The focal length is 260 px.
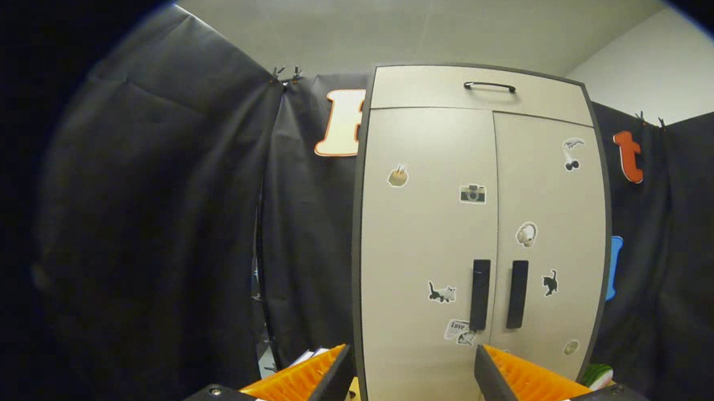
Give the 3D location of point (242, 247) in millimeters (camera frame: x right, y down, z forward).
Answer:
(-390, 161, 796)

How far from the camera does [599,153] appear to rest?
342 millimetres

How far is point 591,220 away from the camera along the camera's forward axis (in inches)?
12.94

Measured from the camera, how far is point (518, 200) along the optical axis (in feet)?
1.26

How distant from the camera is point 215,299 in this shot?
26.99 inches

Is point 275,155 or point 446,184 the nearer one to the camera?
point 446,184

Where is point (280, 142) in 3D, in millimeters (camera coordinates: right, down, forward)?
(-289, -246, 915)

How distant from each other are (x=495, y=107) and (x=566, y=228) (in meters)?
0.30

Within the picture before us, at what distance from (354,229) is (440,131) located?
0.860ft

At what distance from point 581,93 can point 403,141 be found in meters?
0.45

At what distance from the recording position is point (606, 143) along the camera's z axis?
24.44 inches

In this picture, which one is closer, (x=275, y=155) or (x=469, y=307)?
(x=469, y=307)

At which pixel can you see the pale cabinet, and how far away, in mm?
(482, 257), 384 mm

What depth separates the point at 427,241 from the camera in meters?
0.42

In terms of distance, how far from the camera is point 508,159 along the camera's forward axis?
405mm

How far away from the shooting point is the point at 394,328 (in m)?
0.41

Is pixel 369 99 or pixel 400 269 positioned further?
pixel 369 99

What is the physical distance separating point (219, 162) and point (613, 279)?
4.686 feet
